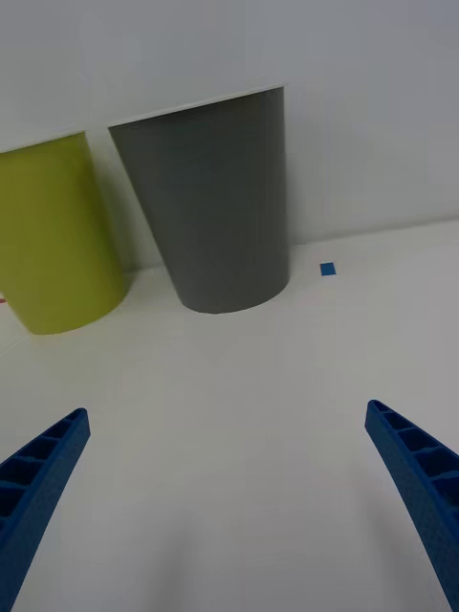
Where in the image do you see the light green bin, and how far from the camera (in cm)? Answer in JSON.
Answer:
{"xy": [52, 239], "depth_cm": 44.6}

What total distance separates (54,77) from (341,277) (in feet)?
1.523

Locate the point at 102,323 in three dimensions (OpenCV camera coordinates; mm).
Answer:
(-170, 23, 508)

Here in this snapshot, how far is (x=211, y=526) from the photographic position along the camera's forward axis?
24.0cm

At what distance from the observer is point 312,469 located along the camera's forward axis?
26.1 centimetres

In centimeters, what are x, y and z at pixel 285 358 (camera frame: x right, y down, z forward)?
(5.6, 5.1, 37.1)

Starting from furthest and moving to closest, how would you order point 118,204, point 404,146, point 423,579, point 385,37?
point 118,204 → point 404,146 → point 385,37 → point 423,579

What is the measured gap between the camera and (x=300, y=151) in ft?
1.756

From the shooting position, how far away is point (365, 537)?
21.7 cm

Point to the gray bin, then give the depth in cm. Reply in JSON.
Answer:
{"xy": [220, 210], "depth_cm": 39.5}

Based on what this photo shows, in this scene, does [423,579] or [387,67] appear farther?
[387,67]

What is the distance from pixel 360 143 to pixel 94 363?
46.2cm

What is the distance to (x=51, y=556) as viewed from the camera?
0.244 m

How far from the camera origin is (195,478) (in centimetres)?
27.3

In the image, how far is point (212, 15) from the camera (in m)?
0.453

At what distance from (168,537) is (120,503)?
4.8cm

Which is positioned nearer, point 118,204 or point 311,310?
point 311,310

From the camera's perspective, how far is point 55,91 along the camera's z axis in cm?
50.3

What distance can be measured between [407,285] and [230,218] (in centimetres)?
22.3
